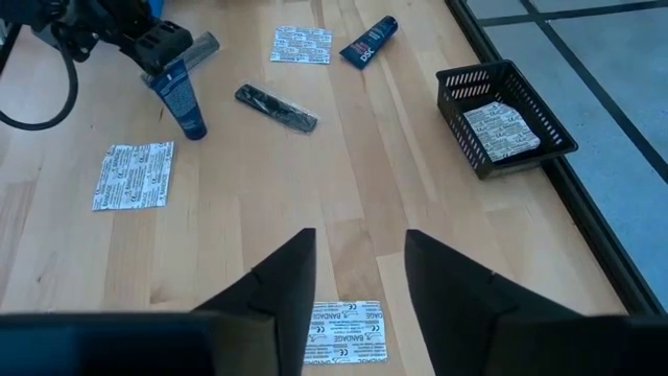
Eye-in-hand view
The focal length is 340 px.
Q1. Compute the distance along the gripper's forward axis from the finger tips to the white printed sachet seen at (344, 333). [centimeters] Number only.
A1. 16.1

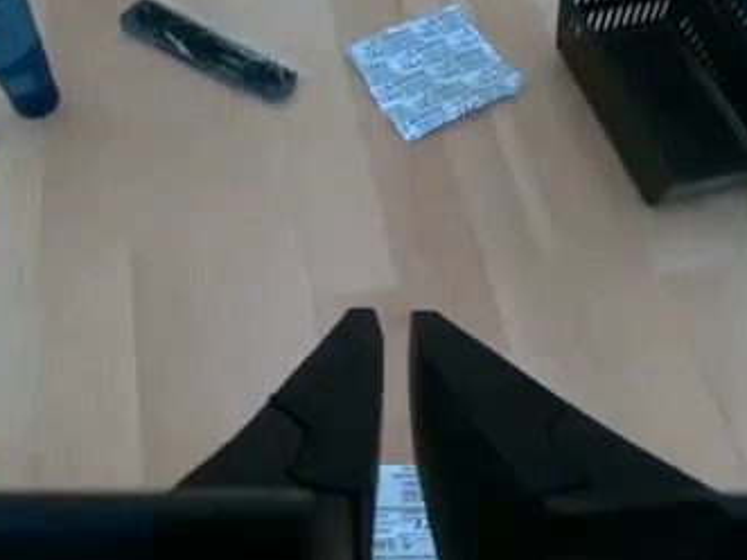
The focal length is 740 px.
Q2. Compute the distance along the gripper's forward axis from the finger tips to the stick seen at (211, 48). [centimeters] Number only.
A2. 38.1

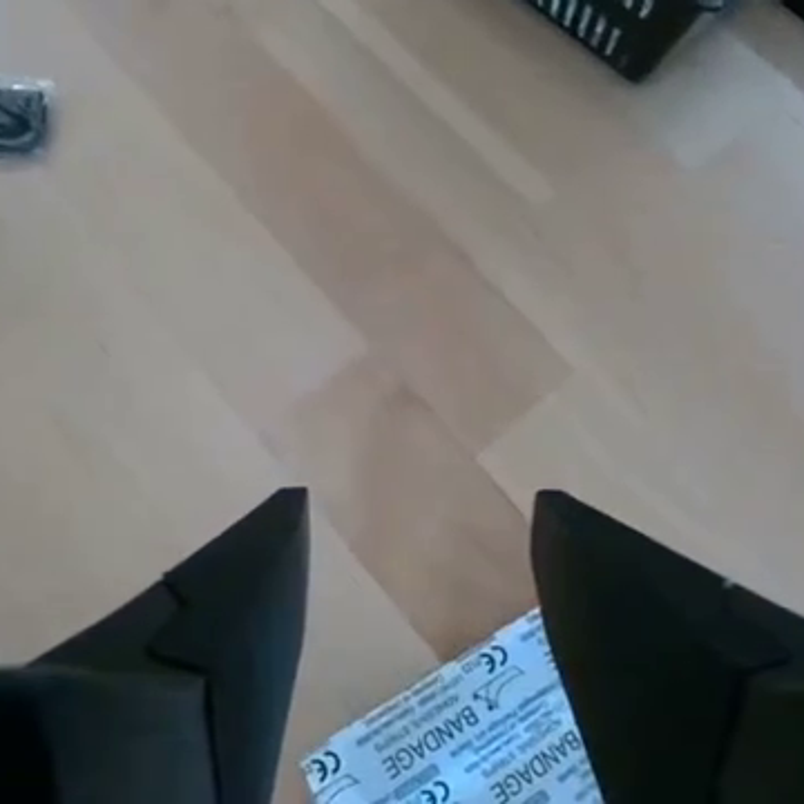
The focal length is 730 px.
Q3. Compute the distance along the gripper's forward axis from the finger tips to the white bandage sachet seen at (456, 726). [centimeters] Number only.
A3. 5.7

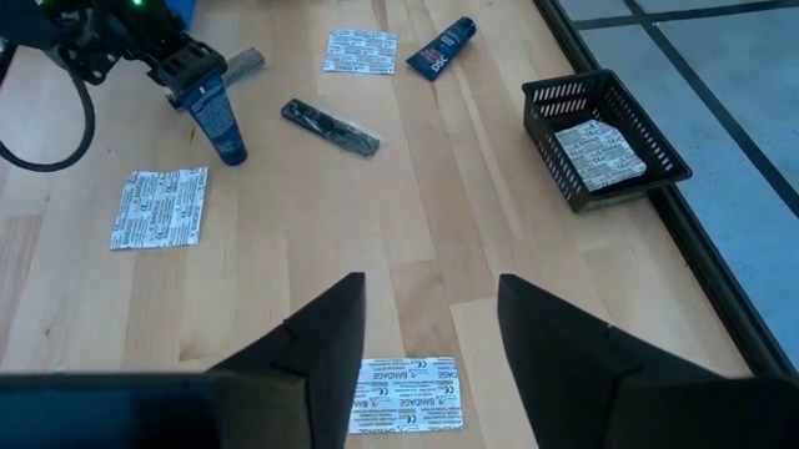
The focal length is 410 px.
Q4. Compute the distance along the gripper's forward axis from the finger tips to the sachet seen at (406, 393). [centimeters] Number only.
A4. 16.4

